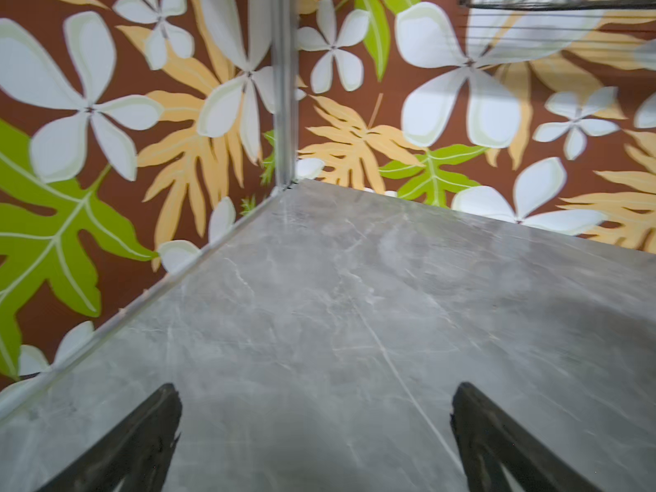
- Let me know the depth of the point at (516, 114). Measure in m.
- 0.458 meters, roughly.
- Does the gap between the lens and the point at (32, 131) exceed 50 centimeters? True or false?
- false
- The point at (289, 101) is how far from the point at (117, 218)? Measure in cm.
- About 38.6 centimeters, straight-line.
